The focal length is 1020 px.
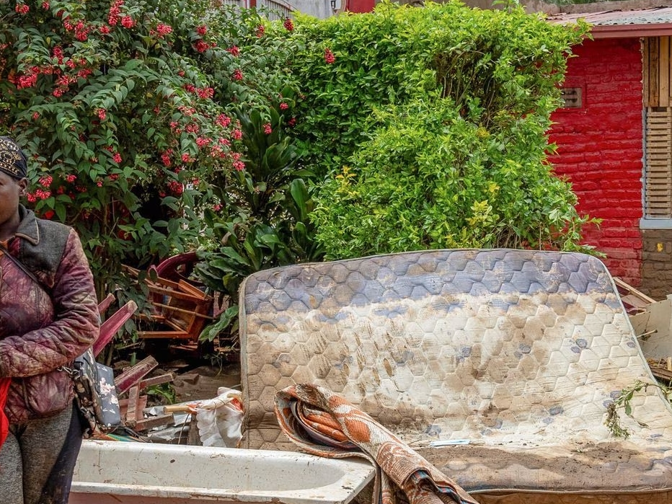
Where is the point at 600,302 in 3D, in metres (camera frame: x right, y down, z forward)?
(1.70, 0.32, 6.44)

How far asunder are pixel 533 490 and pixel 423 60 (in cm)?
380

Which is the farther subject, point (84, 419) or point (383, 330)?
point (383, 330)

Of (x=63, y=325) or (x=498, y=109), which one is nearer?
(x=63, y=325)

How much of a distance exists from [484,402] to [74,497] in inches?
98.9

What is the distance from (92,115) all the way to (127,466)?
8.18 ft

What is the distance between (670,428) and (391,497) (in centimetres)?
183

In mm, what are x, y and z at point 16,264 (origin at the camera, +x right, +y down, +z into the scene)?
(-1094, 47, 3693)

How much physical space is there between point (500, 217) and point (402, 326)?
1700 millimetres

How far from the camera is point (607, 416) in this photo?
18.6 feet

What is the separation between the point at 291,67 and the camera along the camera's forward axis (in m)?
8.52

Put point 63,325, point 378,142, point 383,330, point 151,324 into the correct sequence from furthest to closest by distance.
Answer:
point 151,324 > point 378,142 > point 383,330 > point 63,325

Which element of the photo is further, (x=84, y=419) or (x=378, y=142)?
(x=378, y=142)

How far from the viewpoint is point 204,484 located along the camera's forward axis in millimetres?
5106

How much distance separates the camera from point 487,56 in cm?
767

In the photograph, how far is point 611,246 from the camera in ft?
39.2

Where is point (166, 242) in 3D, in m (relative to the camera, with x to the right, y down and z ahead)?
(-1.19, -0.06, 7.47)

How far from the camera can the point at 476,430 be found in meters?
5.89

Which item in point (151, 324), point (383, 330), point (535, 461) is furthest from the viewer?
point (151, 324)

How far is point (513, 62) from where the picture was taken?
7.74 m

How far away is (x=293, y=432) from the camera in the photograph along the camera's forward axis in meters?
5.13

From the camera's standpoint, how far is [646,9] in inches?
518

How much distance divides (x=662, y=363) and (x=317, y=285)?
2610mm
